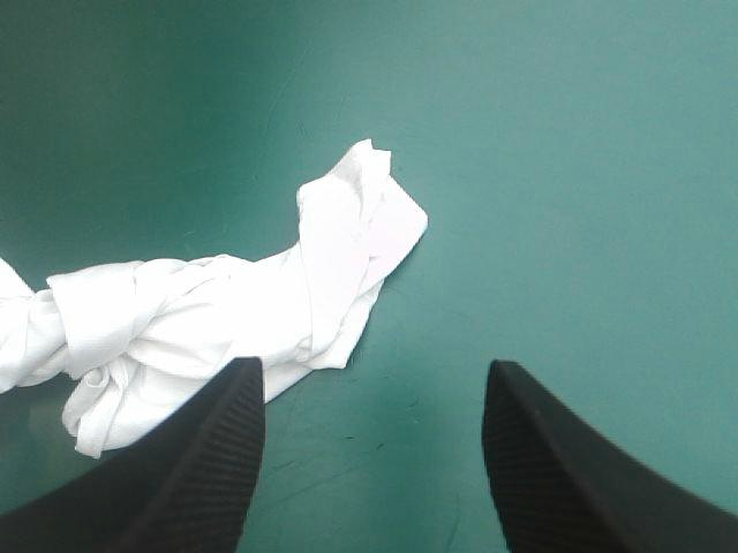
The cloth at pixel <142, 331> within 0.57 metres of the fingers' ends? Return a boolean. true
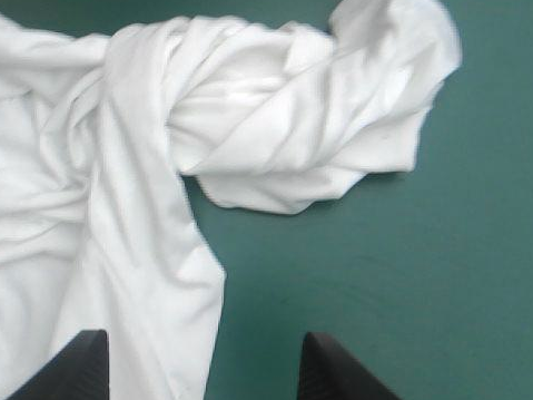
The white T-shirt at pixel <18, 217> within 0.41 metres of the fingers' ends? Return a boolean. true
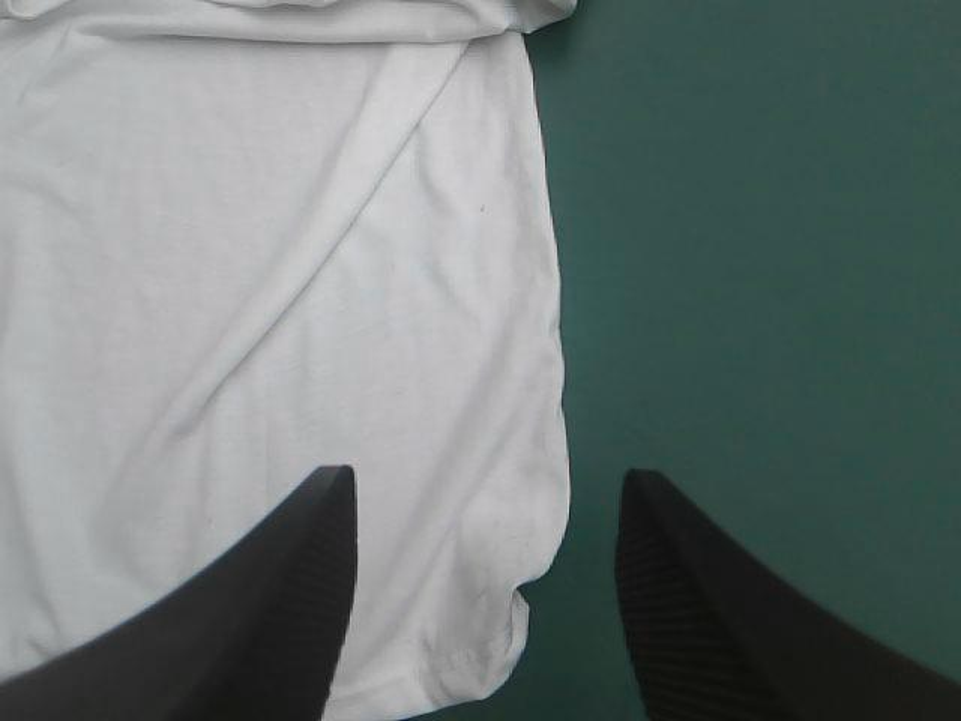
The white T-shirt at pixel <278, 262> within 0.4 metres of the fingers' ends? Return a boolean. true
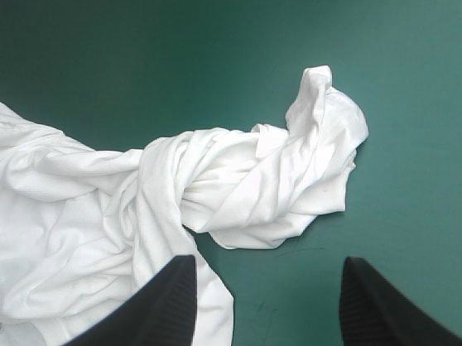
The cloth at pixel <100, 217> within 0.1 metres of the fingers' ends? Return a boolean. false
